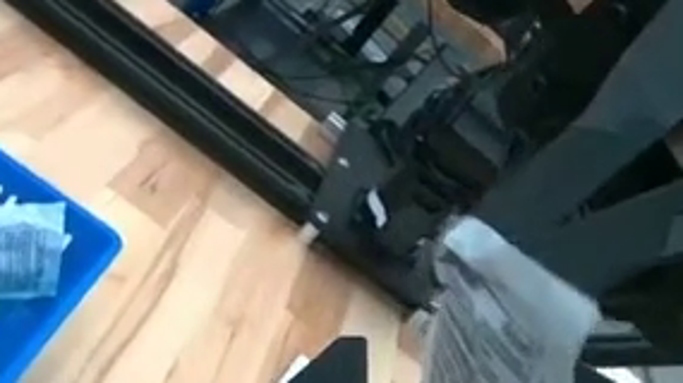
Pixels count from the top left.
Does point (106, 216) or point (578, 58) sit farther from the camera?
[A] point (578, 58) [B] point (106, 216)
B

distance camera point (106, 25)
[A] 23.2 inches [B] 83.7 inches [C] 44.0 inches
A

How far does the camera sit from point (355, 130)?
[A] 57.0 inches [B] 28.5 inches
B

Given 10 inches, is point (44, 168) nearer the camera than that?
[A] Yes [B] No
B

What's the z-distance of point (372, 34) from the camera?
[A] 129.6 inches [B] 90.1 inches
A

Depth of point (176, 221) from the viewer?
[A] 4.2 inches [B] 19.0 inches [C] 2.0 inches [D] 9.0 inches
B

